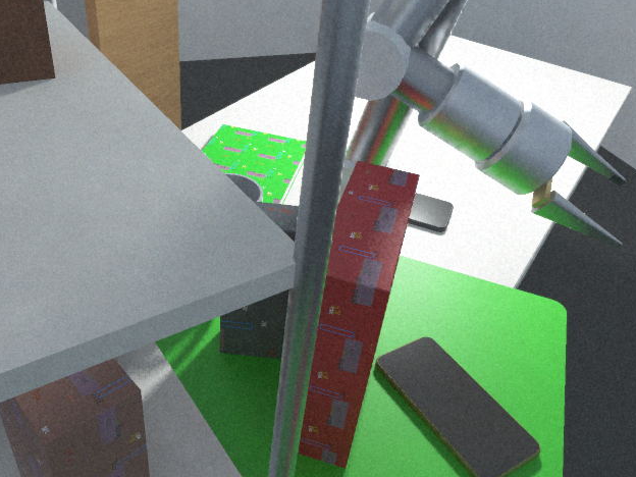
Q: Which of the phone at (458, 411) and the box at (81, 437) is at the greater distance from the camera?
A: The phone
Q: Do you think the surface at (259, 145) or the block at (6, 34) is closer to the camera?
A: The block at (6, 34)
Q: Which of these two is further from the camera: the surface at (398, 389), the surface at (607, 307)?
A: The surface at (607, 307)
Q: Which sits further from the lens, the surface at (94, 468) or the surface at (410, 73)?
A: The surface at (410, 73)
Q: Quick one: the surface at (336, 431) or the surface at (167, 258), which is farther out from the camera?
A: The surface at (336, 431)
